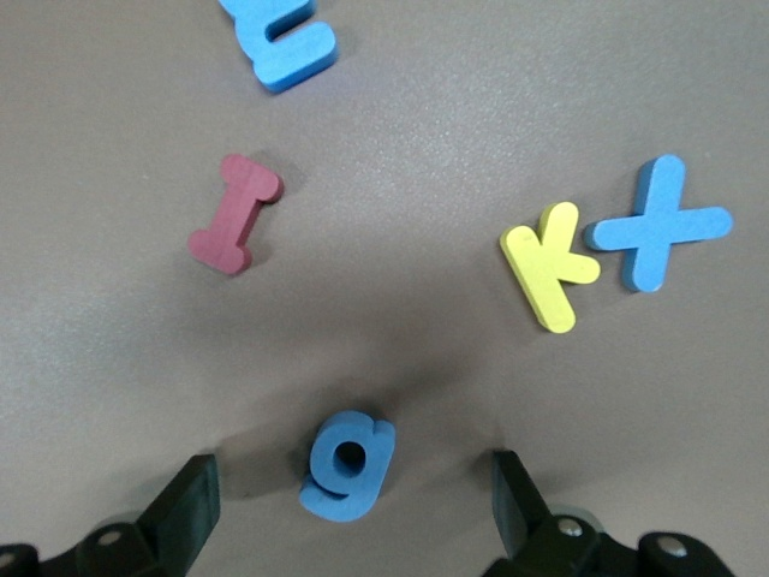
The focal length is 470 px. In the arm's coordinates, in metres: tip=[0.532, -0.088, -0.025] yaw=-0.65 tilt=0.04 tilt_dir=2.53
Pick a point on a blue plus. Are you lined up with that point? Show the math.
Blue plus: pixel (661, 225)
Where the gripper would land: (356, 459)
Offset right in the image ≈ 0.088 m
Offset up in the image ≈ 0.079 m
Image right, in the arm's axes = (cos(yaw), sin(yaw)) = (cos(-0.65), sin(-0.65)) = (0.796, -0.605)
Image up, in the arm's axes = (-sin(yaw), cos(yaw)) = (0.605, 0.796)
Move = offset right · image right + offset up · image up = 0.088 · (0.796, -0.605) + 0.079 · (0.605, 0.796) = (0.118, 0.010) m
Goal = tip + move = (0.532, -0.088) + (0.118, 0.010) = (0.650, -0.078) m
Distance to move = √(0.118² + 0.010²) = 0.118 m
Lined up (within 0.02 m)? 0.118 ≥ 0.02, so no
